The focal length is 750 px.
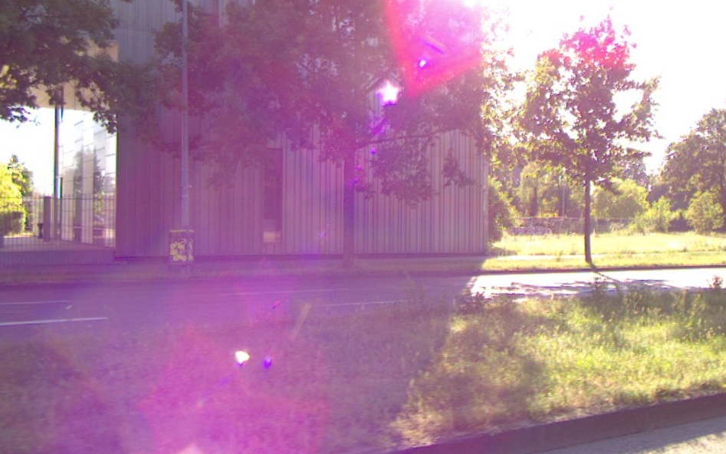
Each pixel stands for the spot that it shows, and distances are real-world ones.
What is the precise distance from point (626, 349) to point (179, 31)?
1449 cm

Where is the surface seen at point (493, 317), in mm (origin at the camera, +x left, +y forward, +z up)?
(-1402, 8256, -936)

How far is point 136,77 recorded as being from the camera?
17.9 meters

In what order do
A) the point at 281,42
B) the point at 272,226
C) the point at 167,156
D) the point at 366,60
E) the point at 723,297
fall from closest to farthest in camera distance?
the point at 723,297 < the point at 281,42 < the point at 366,60 < the point at 167,156 < the point at 272,226

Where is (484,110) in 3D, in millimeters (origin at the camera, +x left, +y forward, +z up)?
(-3574, 22285, 3307)

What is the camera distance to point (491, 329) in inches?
306

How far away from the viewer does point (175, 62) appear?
21.3m

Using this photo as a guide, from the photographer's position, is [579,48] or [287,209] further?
[287,209]

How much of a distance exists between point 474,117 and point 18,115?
12276 mm

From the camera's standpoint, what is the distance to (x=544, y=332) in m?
7.51

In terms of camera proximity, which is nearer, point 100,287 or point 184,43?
point 100,287

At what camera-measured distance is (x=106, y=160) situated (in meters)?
25.7

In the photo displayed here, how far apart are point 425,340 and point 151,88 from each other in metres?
13.1

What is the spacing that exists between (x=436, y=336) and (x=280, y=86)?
13.4 m

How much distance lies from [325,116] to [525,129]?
8525mm

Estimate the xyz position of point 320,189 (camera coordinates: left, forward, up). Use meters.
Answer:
(1.66, 29.45, 1.42)

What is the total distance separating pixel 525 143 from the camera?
1067 inches

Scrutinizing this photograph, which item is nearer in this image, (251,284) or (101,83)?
(251,284)

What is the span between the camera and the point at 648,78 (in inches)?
1065

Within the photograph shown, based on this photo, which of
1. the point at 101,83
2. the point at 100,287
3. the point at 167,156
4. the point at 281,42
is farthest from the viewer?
the point at 167,156

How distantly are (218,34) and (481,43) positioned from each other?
24.5 feet

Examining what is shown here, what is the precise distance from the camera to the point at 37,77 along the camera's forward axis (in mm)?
17198

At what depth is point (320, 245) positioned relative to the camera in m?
29.6
